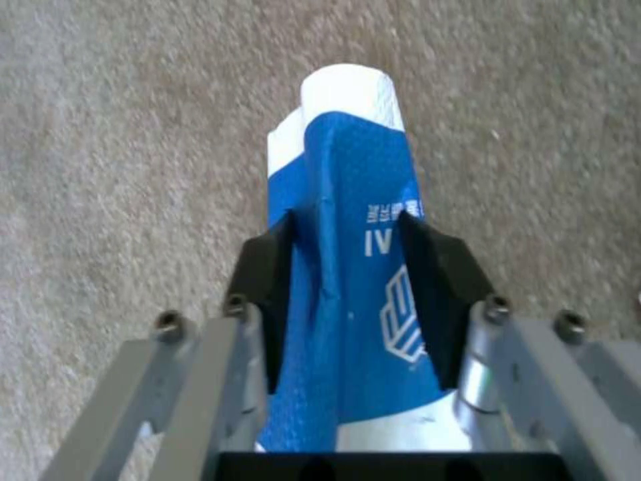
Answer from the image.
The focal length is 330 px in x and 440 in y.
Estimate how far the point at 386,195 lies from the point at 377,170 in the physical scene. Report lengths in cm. 0.9
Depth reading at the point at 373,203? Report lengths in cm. 13.0
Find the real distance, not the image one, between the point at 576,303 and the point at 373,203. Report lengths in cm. 8.8
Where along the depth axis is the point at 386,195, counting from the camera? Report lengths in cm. 13.3
